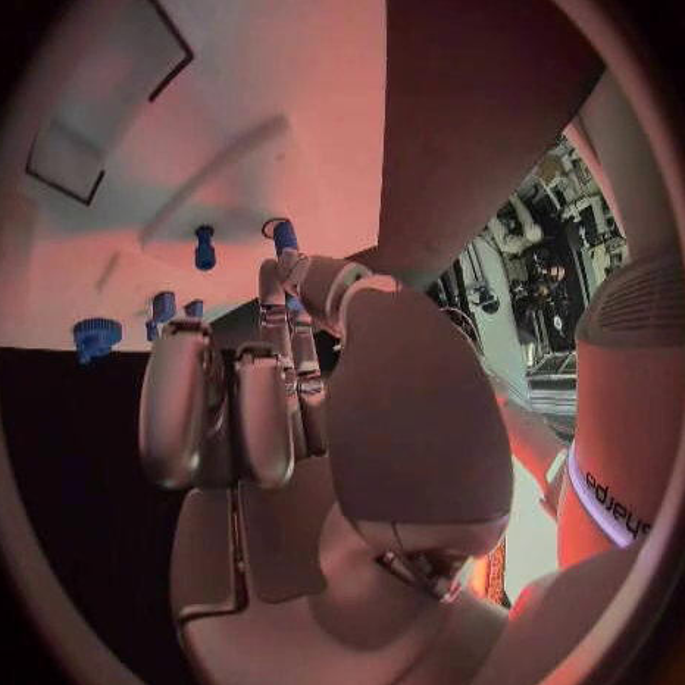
Q1. For this image, determine the depth of the spot at pixel x=409, y=232.
A1. around 22.0 cm

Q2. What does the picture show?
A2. A robotic hand with its fingers at a small blue part, near other blue parts on a pale surface, in reddish light.

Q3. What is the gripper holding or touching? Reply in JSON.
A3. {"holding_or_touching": "small blue part"}

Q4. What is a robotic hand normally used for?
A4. It is used for grasping and handling objects.

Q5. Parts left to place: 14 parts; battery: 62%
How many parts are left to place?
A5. 14 parts

Q6. between the spot at pixel x=465, y=152 and the spot at pixel x=497, y=225 which is further from camera
A6. the spot at pixel x=497, y=225

